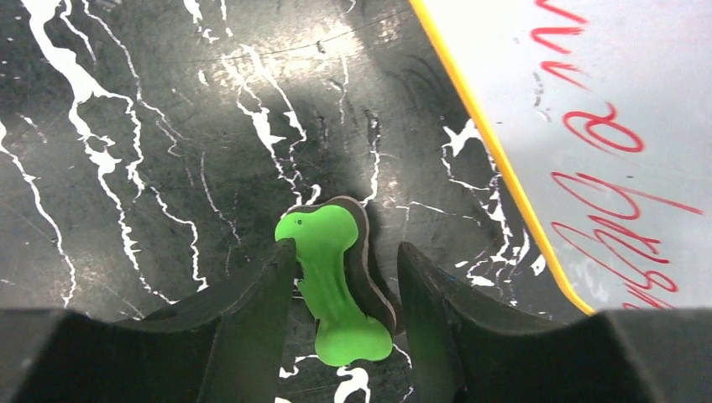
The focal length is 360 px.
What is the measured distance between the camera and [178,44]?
0.139 meters

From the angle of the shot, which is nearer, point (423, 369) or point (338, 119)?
point (423, 369)

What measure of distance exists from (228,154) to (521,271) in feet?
0.520

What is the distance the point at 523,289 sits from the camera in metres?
0.195

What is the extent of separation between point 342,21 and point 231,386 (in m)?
0.135

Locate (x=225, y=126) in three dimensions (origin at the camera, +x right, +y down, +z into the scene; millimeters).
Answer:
(-51, -32, 149)

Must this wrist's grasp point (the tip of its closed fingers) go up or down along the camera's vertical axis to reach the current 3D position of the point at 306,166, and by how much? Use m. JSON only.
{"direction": "up", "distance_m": 0.034}

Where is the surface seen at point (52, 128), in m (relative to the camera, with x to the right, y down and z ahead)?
(-0.116, -0.030, 0.139)

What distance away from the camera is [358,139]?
160 millimetres

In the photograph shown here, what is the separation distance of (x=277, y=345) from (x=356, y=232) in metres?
0.053

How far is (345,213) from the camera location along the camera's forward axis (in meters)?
0.144

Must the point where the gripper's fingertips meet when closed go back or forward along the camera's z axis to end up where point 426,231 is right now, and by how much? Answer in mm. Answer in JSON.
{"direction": "forward", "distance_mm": 27}

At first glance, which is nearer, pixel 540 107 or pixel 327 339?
pixel 540 107

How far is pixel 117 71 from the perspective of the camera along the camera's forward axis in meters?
0.138

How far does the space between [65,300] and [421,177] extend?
6.61 inches

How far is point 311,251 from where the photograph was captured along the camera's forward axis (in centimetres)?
14.4

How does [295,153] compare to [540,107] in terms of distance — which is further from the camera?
[295,153]

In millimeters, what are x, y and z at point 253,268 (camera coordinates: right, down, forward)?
(-29, 19, 109)

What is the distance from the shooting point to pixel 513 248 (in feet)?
0.615

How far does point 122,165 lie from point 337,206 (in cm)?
8.9

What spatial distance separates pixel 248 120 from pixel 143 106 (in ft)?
0.133

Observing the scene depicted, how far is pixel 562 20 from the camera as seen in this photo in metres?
0.083

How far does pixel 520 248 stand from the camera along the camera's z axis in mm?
188

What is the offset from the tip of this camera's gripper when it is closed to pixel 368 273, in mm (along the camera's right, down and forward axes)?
(11, 13, 13)

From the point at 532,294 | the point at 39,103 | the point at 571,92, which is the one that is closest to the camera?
the point at 571,92

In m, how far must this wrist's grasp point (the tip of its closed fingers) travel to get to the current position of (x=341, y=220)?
0.013

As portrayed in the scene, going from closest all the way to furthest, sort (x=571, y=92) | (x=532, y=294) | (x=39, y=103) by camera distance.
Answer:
(x=571, y=92) → (x=39, y=103) → (x=532, y=294)
